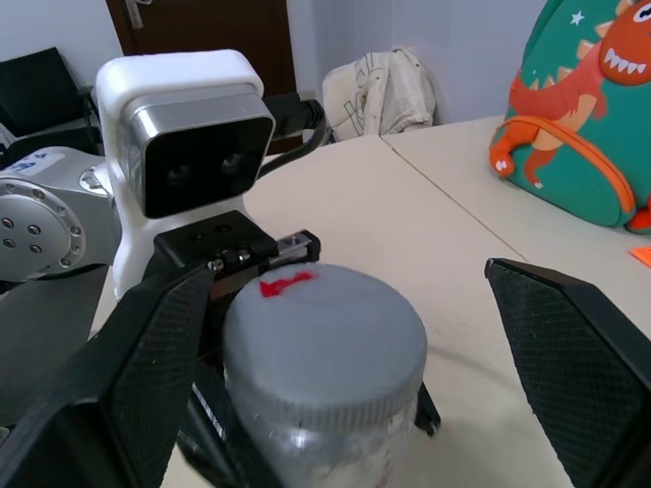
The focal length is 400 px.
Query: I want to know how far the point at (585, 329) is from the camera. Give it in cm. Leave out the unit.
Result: 6.6
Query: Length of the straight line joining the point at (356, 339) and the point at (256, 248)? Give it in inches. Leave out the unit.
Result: 2.5
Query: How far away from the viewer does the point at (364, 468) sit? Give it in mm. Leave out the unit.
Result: 86
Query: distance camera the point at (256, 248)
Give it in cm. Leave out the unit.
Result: 14.2
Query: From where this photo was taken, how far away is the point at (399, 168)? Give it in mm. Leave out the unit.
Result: 565
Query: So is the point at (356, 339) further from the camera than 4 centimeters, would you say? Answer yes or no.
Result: Yes
